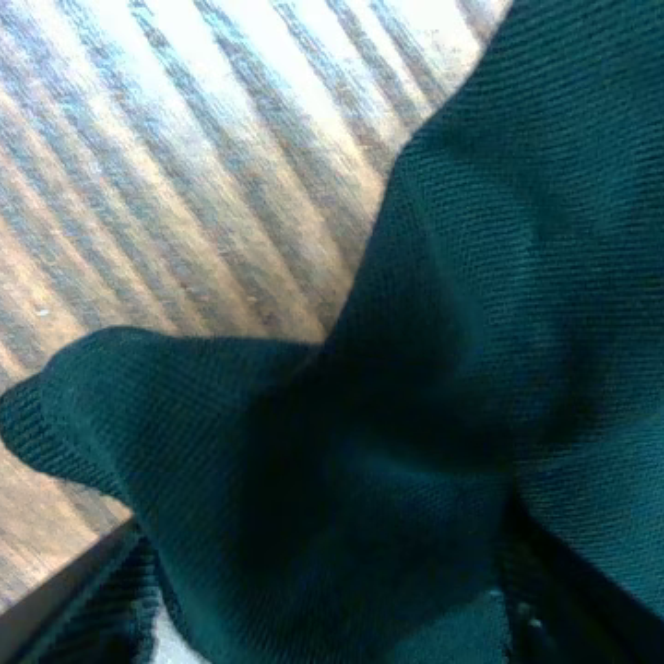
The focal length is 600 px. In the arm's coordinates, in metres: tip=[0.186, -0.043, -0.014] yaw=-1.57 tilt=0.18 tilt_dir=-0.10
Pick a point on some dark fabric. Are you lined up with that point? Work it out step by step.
Dark fabric: at (620, 349)
Where the gripper would land: (330, 544)
Offset right in the picture ≈ 0.041 m
Offset up in the picture ≈ 0.033 m
Picture right, in the arm's axes = (cos(yaw), sin(yaw)) = (cos(-1.57), sin(-1.57)) = (0.001, -1.000)
Picture up, in the arm's axes = (-sin(yaw), cos(yaw)) = (1.000, 0.001)
Move = offset right × picture right + offset up × picture up = 0.041 × (0.001, -1.000) + 0.033 × (1.000, 0.001) = (0.033, -0.041) m
New position = tip + move = (0.186, -0.043) + (0.033, -0.041) = (0.219, -0.084) m
Length of the move = √(0.033² + (-0.041)²) = 0.053 m
Lined up (within 0.02 m)? 0.053 ≥ 0.02, so no
